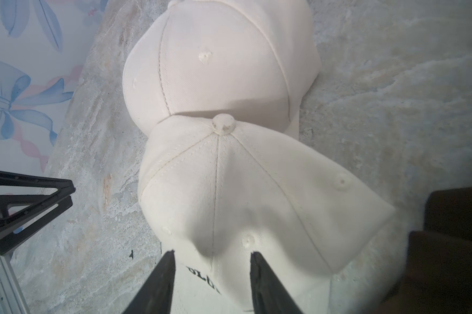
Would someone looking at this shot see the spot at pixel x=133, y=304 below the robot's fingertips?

yes

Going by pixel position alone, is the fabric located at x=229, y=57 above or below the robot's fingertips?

above

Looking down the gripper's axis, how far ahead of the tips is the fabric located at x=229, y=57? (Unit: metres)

0.070 m

